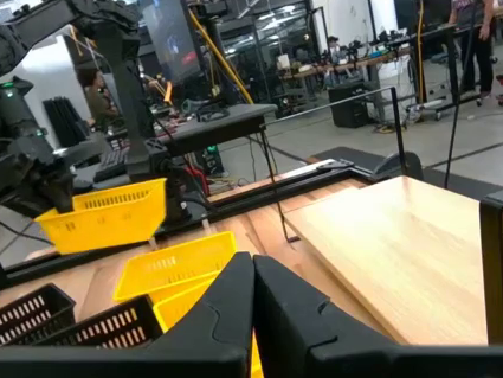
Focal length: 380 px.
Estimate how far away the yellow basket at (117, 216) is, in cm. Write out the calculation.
True size: about 16.4 cm
Opposite edges: (45, 231), (164, 207)
Apparent size = sqrt((164 - 45)^2 + (231 - 207)^2) = 121 px
Distance from the camera = focal length * true size / apparent size = 380 * 16.4 / 121 = 51.5 cm
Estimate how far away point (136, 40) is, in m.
0.679
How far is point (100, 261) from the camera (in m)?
0.716
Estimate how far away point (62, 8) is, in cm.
57.5
